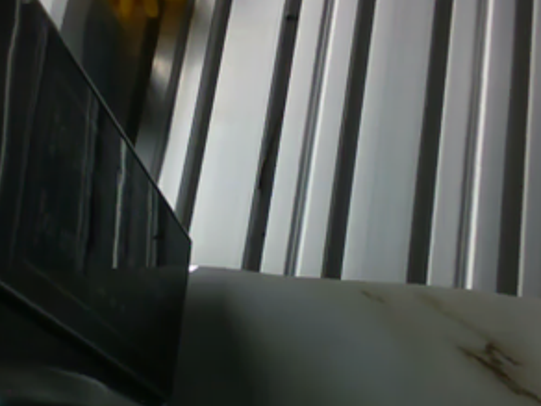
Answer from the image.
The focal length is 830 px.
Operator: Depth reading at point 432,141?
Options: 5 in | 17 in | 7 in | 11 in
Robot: 17 in
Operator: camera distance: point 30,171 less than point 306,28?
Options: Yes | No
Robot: Yes
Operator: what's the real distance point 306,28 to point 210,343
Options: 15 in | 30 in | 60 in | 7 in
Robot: 7 in
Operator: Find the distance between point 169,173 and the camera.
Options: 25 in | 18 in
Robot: 18 in
